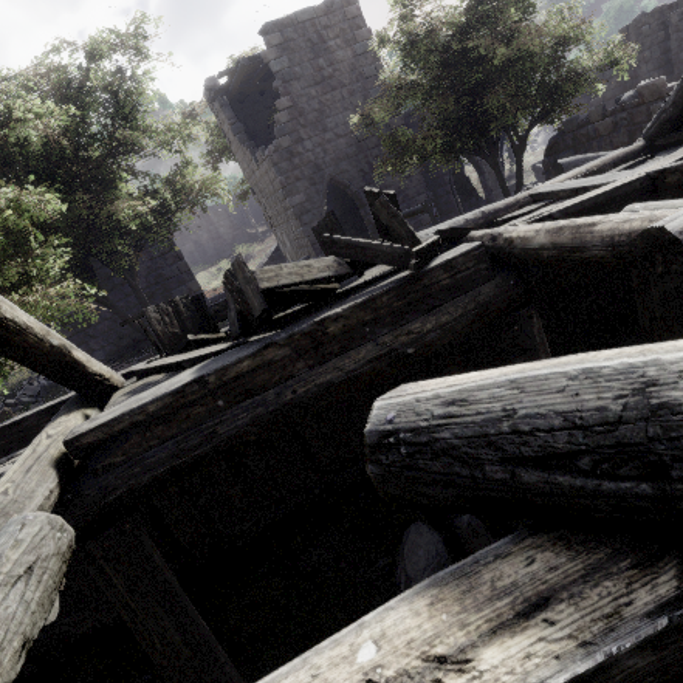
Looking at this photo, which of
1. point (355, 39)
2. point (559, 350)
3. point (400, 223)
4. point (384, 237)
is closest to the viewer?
point (400, 223)

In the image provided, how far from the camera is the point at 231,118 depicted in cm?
2343

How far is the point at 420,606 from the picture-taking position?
1131 millimetres

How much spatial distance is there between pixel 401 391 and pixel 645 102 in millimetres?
14053

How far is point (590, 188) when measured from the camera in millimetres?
6323

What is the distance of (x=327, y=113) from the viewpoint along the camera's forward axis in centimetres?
2080

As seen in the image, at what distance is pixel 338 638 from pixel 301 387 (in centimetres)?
364

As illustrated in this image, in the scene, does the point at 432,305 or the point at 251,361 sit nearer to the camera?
the point at 251,361

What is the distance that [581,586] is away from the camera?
1.01m

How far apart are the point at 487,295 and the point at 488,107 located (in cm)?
1145

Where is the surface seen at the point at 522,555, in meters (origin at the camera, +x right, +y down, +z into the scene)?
(0.45, 0.53, 1.15)

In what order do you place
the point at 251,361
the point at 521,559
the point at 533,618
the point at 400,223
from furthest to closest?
the point at 400,223, the point at 251,361, the point at 521,559, the point at 533,618

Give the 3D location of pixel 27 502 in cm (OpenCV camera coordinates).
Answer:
(-219, 115, 363)

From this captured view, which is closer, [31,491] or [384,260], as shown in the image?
[31,491]

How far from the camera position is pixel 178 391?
4537 millimetres

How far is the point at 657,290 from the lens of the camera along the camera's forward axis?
18.8ft

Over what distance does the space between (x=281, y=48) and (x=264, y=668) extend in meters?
20.6

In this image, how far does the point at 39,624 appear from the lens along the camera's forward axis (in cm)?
241

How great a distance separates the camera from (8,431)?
258 inches

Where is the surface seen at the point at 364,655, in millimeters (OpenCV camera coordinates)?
(54, 710, 1065)

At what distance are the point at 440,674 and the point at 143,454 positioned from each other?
4.09m

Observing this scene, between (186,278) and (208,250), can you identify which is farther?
(208,250)

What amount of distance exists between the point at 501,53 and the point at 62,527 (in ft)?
46.1
